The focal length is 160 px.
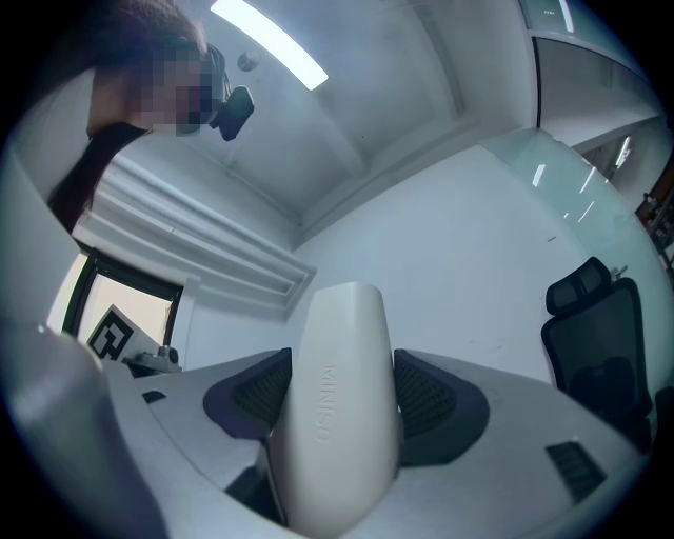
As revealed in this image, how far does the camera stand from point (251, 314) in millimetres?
1510

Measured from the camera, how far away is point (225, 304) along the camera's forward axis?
1.330 m

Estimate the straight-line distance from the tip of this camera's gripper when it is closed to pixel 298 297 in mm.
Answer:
1758

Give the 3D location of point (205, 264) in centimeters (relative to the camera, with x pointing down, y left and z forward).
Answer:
(-6.5, 129.0, 128.7)

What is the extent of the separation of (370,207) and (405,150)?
1182 mm

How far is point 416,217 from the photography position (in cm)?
122.9

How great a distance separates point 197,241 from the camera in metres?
1.117

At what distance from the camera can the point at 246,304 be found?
4.992ft

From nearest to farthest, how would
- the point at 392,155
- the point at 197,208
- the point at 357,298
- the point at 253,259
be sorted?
the point at 357,298 → the point at 197,208 → the point at 253,259 → the point at 392,155

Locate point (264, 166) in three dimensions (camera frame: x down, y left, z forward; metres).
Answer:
(-1.489, 1.055, 1.918)

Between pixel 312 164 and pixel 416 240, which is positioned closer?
pixel 416 240

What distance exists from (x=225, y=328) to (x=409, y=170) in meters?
2.724

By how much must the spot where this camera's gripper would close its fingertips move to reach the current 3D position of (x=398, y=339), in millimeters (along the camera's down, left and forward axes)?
(399, -401, 872)

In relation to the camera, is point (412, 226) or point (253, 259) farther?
point (253, 259)

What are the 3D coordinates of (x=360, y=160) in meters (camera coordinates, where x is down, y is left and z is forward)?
(-1.551, -0.301, 1.962)

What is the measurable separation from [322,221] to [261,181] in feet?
3.685

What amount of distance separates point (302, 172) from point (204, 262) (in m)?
1.788

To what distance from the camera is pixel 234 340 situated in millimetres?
1240

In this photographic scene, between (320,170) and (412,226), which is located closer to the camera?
(412,226)

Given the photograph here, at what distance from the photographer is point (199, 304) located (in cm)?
111.4

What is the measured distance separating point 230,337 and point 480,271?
6.584 feet

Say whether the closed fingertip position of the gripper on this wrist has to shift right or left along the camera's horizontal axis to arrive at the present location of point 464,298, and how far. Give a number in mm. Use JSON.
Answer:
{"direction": "right", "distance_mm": 773}

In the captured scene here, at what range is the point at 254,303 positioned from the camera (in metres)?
1.599

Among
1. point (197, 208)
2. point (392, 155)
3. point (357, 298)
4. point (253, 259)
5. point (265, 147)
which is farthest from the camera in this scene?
point (392, 155)

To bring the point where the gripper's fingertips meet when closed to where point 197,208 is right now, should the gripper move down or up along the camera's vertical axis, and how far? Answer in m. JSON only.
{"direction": "up", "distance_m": 0.499}

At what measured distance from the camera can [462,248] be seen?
0.925 meters

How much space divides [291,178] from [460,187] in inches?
85.50
